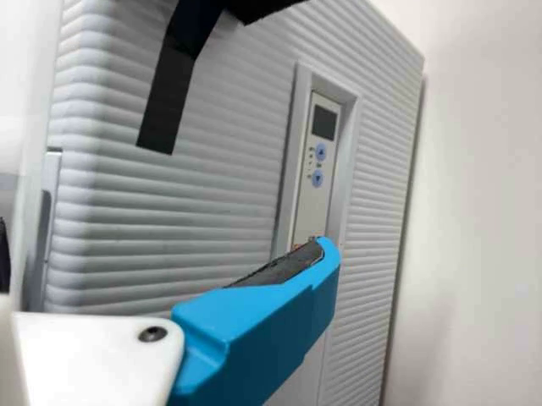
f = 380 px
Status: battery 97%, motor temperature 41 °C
### What's the distance to pixel column 122, row 101 from the camera position, in inches? Number only.
6.6

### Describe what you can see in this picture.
A blue gripper finger with a dark pad is in front of a light grey ribbed appliance or cabinet that has a narrow control panel, with a plain pale wall to the right.

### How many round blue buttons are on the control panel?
There are two round blue buttons.

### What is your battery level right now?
My battery level is 97%.

### Judging by depth only, is the ribbed door at column 204, row 212 nearer to the viewer than pixel column 72, row 118?
No.

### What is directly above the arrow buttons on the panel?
A small dark display screen

